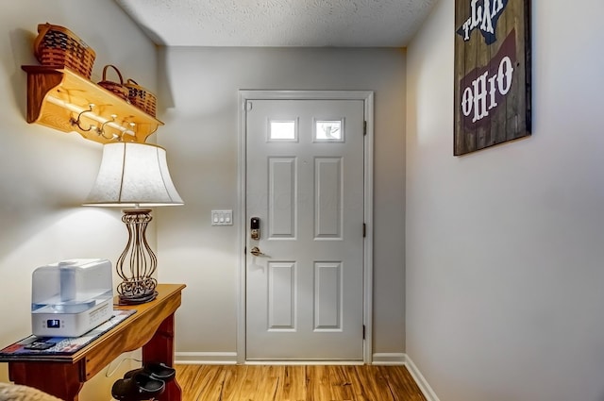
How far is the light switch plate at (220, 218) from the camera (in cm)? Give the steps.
Endpoints: (211, 217), (233, 217)
Physical span ≈ 16.5 cm
Span in pixels = 233 − 211 = 22 px
Focal length ≈ 310 px
Depth = focal length × physical span / span in pixels = 310 × 16.5 / 22 = 232.5 cm
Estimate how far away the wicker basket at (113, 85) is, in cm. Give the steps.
Endpoints: (97, 83), (128, 102)
Physical span ≈ 18.9 cm
Span in pixels = √((128 − 97)² + (102 − 83)²) = 36 px
Depth = focal length × physical span / span in pixels = 310 × 18.9 / 36 = 162.8 cm
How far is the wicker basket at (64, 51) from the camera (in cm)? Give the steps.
Endpoints: (35, 40), (95, 59)
Physical span ≈ 25.0 cm
Span in pixels = √((95 − 35)² + (59 − 40)²) = 63 px
Depth = focal length × physical span / span in pixels = 310 × 25.0 / 63 = 123.0 cm
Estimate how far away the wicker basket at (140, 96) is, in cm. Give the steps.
Endpoints: (124, 84), (157, 107)
Physical span ≈ 23.6 cm
Span in pixels = √((157 − 124)² + (107 − 84)²) = 40 px
Depth = focal length × physical span / span in pixels = 310 × 23.6 / 40 = 182.9 cm
